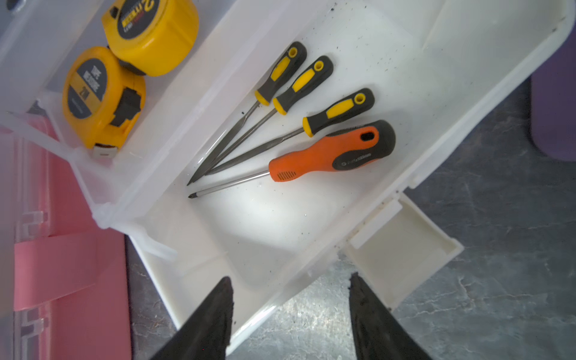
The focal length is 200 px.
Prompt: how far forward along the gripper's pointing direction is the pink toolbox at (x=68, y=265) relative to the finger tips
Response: 6.4 centimetres

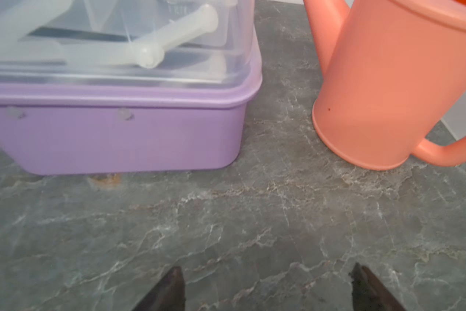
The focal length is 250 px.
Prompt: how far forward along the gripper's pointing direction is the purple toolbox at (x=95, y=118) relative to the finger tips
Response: 5.9 centimetres

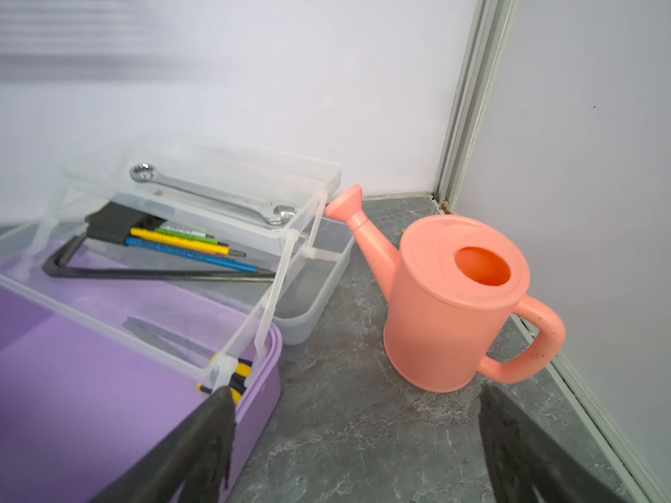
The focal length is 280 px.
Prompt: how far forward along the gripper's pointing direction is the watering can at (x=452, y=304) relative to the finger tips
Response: 9.2 centimetres

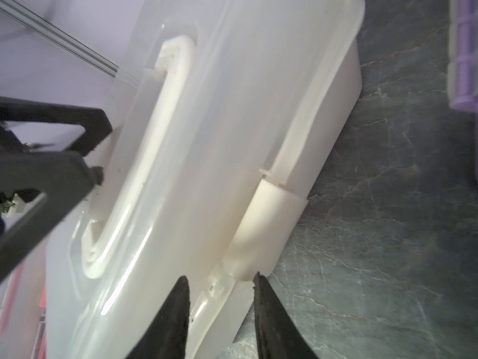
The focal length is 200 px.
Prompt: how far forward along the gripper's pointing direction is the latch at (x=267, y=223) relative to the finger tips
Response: 1.7 centimetres

